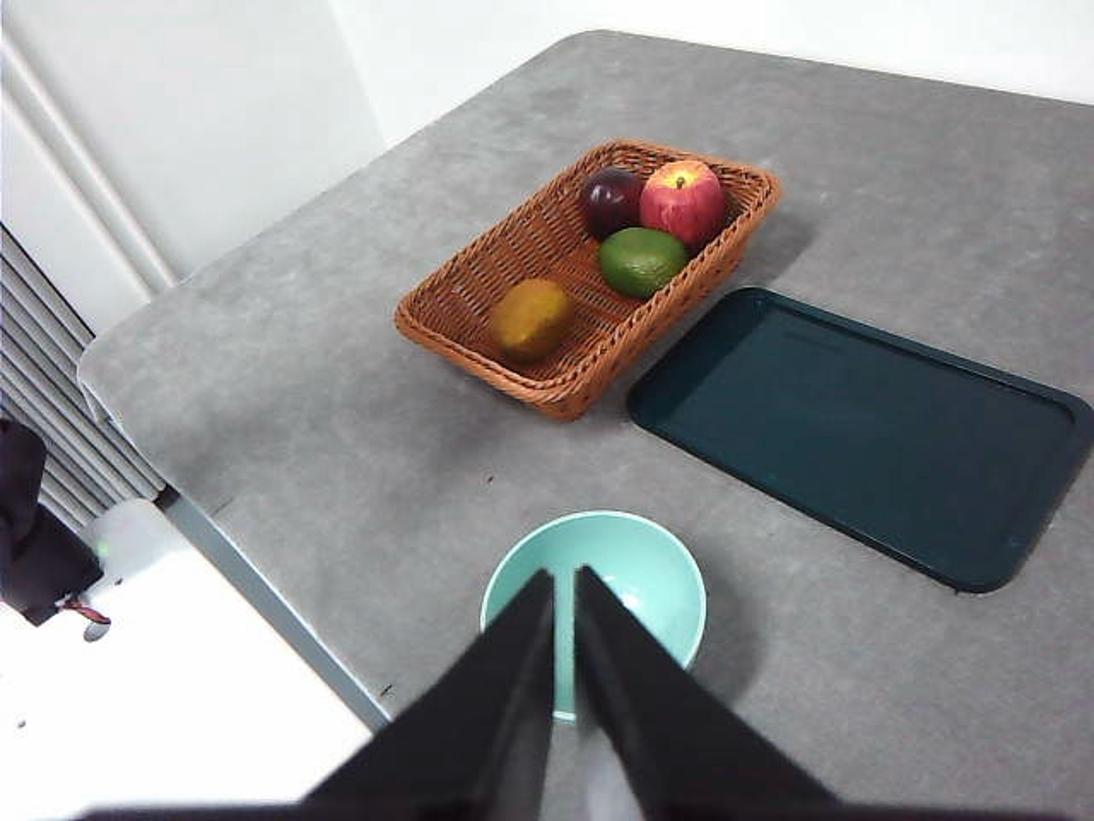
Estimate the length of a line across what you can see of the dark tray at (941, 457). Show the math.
Real size ≈ 26.9 cm
Edge pixels: (690, 330), (1052, 511)
Apparent size = √((1052 − 690)² + (511 − 330)²) = 405 px
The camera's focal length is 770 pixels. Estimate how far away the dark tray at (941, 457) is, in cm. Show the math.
Depth = focal length × real size ÷ apparent size = 770 × 26.9 ÷ 405 = 51.1 cm
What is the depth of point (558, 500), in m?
0.525
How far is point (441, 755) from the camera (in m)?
0.073
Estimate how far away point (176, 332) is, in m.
0.756
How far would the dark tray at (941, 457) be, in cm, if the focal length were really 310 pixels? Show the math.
Depth = focal length × real size ÷ apparent size = 310 × 26.9 ÷ 405 = 20.6 cm
